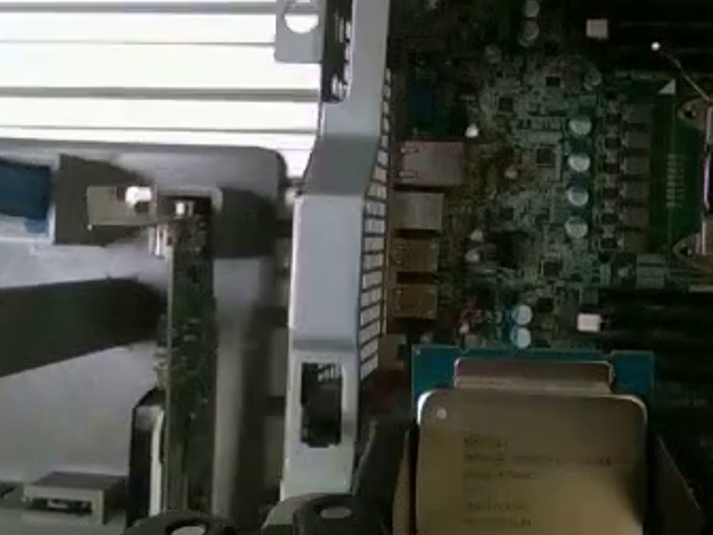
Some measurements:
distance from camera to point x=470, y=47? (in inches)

13.4 in.

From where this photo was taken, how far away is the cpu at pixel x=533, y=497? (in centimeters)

13.6 cm.

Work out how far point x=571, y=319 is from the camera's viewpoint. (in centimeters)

33.5 cm.

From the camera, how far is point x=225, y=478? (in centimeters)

38.2 cm.

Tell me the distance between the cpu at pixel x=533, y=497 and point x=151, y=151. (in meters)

0.294 m.

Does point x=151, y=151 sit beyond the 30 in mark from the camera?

No.

